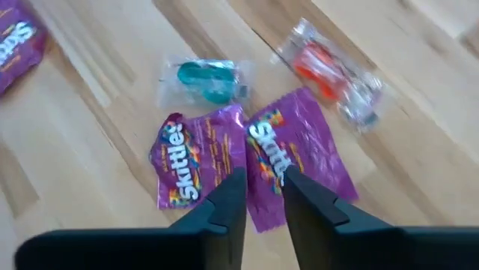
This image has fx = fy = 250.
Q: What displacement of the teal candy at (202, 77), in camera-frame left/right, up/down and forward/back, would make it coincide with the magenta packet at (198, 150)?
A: 0.002 metres to the left, 0.053 metres down and 0.004 metres back
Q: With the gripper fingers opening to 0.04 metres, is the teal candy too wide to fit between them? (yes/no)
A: No
